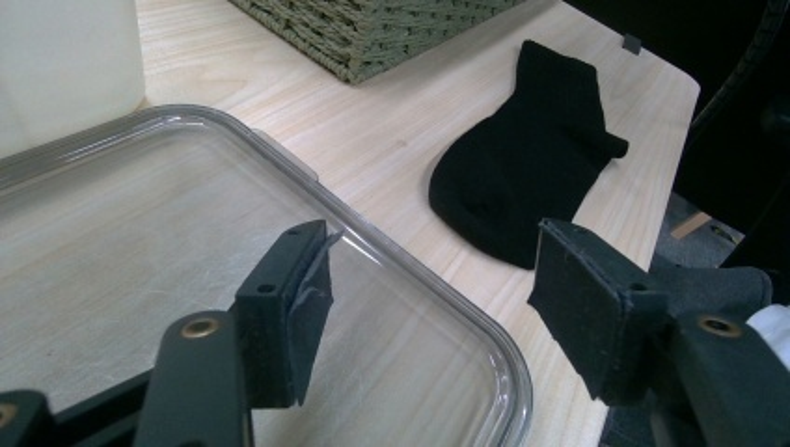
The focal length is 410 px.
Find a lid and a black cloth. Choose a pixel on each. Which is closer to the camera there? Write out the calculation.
Lid: at (149, 205), depth ≈ 15.9 cm
Black cloth: at (517, 172), depth ≈ 23.7 cm
Depths: 15.9 < 23.7
Closer: lid
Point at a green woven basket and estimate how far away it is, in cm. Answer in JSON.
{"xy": [358, 34], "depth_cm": 22.5}
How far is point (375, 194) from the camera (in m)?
0.200
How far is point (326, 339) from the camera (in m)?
0.148
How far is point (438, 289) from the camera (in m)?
0.171
